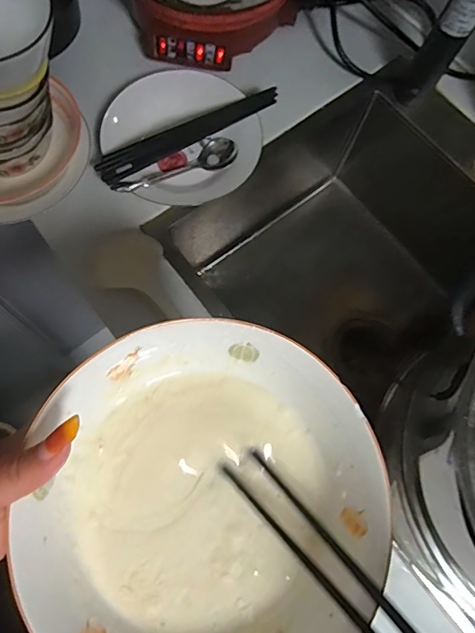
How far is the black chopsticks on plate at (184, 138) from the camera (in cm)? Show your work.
Edge pixels: (100, 178), (274, 86)
Actual size ≈ 24.1 cm
Size in pixels = √((274 - 100)² + (178 - 86)²) = 197 px
Focal length ≈ 460 px
Depth = focal length · actual size / size in pixels = 460 · 24.1 / 197 = 56.3 cm
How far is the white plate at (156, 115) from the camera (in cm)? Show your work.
Edge pixels: (98, 137), (263, 137)
Actual size ≈ 21.4 cm
Size in pixels = 263 - 98 = 165 px
Depth = focal length · actual size / size in pixels = 460 · 21.4 / 165 = 59.7 cm
